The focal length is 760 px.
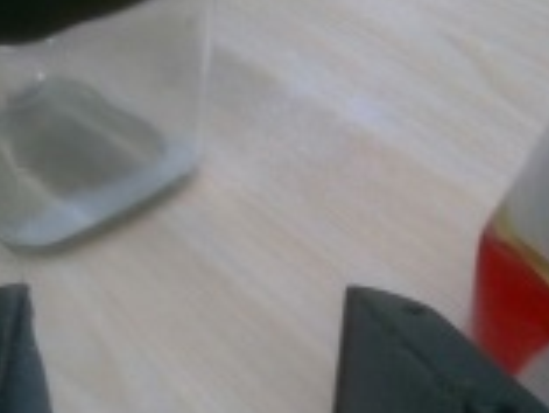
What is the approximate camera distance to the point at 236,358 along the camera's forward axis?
189mm

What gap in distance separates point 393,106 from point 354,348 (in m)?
0.182

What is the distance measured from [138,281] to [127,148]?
0.037m

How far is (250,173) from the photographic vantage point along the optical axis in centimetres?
24.1

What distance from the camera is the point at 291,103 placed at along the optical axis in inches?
10.69

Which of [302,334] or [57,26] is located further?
[302,334]

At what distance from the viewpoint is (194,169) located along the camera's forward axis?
0.778ft

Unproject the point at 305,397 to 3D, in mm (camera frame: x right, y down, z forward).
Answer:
(7, 46, 184)

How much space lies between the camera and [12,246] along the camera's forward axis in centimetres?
20.4

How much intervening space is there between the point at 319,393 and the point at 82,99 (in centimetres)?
9.2

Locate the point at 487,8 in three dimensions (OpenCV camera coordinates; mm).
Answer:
(81, -77, 334)

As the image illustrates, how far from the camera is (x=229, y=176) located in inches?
9.38

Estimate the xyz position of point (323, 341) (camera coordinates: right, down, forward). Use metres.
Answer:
(0.012, 0.034, 0.197)

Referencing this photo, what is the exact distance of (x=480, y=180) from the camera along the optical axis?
0.253 metres

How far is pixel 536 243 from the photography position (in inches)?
5.56

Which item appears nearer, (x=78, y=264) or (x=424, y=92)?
(x=78, y=264)

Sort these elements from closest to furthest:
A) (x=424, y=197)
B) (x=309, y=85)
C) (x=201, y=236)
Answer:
(x=201, y=236) < (x=424, y=197) < (x=309, y=85)

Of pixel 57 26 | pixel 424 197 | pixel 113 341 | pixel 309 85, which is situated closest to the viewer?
pixel 57 26

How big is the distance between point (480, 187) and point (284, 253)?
0.070 metres

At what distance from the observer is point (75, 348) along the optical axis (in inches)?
7.22

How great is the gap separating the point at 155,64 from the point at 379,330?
0.392 ft

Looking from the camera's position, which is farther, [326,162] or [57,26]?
[326,162]
